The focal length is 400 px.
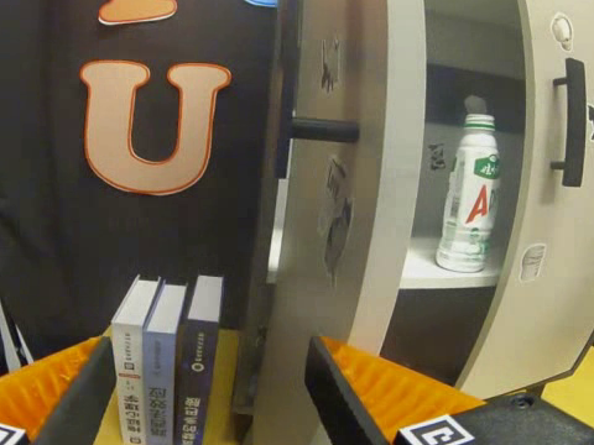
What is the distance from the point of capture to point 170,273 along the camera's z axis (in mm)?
821

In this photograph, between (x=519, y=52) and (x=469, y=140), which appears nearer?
(x=469, y=140)

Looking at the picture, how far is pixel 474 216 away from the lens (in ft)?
1.382

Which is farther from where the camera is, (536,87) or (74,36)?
(74,36)

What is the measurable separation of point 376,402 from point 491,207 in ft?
1.239

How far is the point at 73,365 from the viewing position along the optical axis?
0.117 m

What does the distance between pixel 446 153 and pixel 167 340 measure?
1.848 feet

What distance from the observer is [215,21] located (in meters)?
0.704

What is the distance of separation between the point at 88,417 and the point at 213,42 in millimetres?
790

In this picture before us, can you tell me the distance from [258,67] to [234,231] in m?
0.390

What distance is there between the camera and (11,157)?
660mm

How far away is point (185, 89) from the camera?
0.727m

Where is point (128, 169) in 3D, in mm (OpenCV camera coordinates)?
(-344, -116, 750)

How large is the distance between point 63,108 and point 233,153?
38.5 centimetres

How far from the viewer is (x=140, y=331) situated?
1.210 feet

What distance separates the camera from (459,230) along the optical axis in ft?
1.419

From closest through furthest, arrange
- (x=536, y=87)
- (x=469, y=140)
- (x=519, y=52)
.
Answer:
(x=536, y=87), (x=469, y=140), (x=519, y=52)

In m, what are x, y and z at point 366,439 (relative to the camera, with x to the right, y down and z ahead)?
(0.021, 0.065, 0.088)

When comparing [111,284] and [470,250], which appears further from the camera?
[111,284]

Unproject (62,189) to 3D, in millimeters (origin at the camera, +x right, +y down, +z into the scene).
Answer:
(-497, -65, 737)

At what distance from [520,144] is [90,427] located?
802 mm

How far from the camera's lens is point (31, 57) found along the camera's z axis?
634mm

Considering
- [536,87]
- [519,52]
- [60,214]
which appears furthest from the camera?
[60,214]
